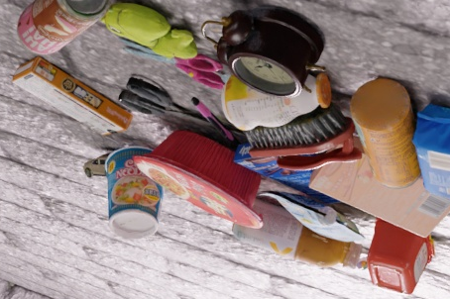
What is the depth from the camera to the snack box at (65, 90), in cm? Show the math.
Edge pixels: (19, 66), (126, 129)
Physical size across the view ≈ 16.6 cm
Size in the image = sqrt((126 - 19)^2 + (129 - 66)^2) = 124 px
Focal length ≈ 910 px
Distance from the camera = focal length * physical size / size in the image = 910 * 16.6 / 124 = 121.8 cm
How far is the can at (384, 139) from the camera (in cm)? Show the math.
Edge pixels: (370, 80), (408, 186)
Physical size across the view ≈ 11.5 cm
Size in the image = sqrt((408 - 370)^2 + (186 - 80)^2) = 113 px
Distance from the camera = focal length * physical size / size in the image = 910 * 11.5 / 113 = 92.6 cm
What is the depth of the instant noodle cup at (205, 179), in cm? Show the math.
Edge pixels: (134, 159), (262, 223)
Physical size across the view ≈ 19.0 cm
Size in the image = sqrt((262 - 134)^2 + (223 - 159)^2) = 143 px
Distance from the camera = focal length * physical size / size in the image = 910 * 19.0 / 143 = 120.9 cm
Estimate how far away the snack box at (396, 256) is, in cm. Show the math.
Edge pixels: (372, 239), (431, 260)
Physical size across the view ≈ 8.4 cm
Size in the image = sqrt((431 - 372)^2 + (260 - 239)^2) = 63 px
Distance from the camera = focal length * physical size / size in the image = 910 * 8.4 / 63 = 121.3 cm
